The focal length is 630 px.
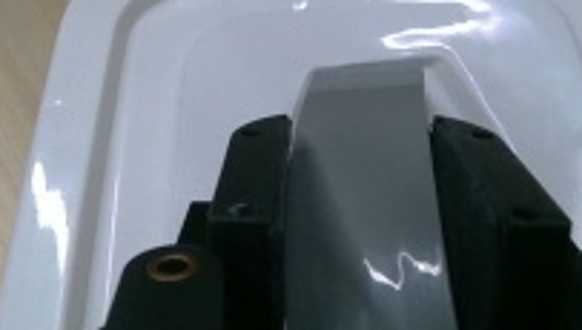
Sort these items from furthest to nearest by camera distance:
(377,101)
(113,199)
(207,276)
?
1. (113,199)
2. (377,101)
3. (207,276)

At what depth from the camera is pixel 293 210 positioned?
89 mm

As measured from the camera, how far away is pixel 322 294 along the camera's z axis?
82 millimetres

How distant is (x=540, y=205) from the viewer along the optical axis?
0.073 m

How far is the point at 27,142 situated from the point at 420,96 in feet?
0.533

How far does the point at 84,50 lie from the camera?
6.51 inches

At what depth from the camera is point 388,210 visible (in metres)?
0.087

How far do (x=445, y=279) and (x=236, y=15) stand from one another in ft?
0.380

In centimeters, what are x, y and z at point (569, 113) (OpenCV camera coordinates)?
(6.9, -1.3, 15.3)

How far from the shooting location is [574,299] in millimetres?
66

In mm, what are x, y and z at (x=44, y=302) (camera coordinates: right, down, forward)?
(-46, 25, 118)

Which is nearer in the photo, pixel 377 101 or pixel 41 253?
pixel 377 101

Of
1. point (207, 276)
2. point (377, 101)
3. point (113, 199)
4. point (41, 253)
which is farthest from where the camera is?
point (113, 199)

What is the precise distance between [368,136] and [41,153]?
0.291 ft

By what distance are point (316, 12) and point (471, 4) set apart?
0.043 m

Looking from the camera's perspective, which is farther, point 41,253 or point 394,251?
point 41,253

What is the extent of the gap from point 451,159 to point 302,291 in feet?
0.092

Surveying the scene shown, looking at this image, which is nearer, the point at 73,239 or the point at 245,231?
the point at 245,231

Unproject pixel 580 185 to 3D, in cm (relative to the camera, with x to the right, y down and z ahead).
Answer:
(6.6, 0.5, 14.2)

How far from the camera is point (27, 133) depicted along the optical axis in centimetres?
22.4

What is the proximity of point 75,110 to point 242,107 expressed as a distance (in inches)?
1.65

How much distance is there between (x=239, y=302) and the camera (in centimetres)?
7.4

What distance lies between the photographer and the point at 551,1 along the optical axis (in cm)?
16.8
